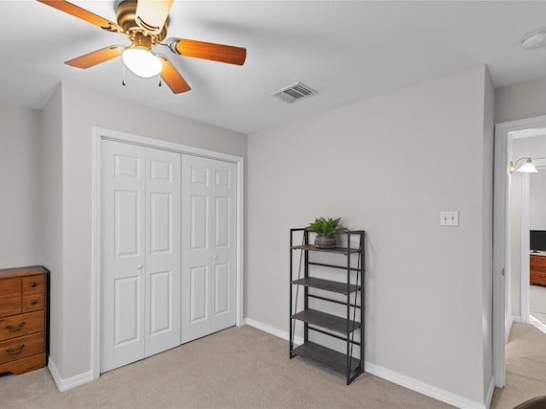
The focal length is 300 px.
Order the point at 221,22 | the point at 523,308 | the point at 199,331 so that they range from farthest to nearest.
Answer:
the point at 523,308, the point at 199,331, the point at 221,22

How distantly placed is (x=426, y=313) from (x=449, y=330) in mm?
181

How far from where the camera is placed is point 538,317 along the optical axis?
13.4ft

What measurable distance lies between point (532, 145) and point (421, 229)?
9.54 feet

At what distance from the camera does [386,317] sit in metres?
2.55

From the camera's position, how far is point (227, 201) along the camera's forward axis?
3.63m

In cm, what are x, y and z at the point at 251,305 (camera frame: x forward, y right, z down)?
(371, -27, 126)

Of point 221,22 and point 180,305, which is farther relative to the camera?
point 180,305

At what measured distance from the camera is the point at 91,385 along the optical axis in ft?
7.71

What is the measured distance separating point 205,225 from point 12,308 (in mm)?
1810

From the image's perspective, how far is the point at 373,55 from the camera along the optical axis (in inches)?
77.6

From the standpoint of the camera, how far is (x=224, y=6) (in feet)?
4.85

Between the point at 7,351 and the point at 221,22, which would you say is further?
the point at 7,351

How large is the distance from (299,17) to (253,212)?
2.45m

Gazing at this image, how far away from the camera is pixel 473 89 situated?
84.6 inches

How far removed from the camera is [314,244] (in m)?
2.96

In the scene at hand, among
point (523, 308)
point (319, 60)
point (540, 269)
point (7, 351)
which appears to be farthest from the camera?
point (540, 269)

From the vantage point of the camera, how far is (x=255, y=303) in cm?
367

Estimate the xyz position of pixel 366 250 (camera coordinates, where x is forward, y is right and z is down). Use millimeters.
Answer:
(2691, 835, 415)

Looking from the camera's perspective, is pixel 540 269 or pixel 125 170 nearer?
pixel 125 170

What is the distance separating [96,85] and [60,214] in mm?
1085

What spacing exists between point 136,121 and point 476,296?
10.3 feet

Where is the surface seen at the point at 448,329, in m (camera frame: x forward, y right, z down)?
(2.25, 1.31, 0.94)
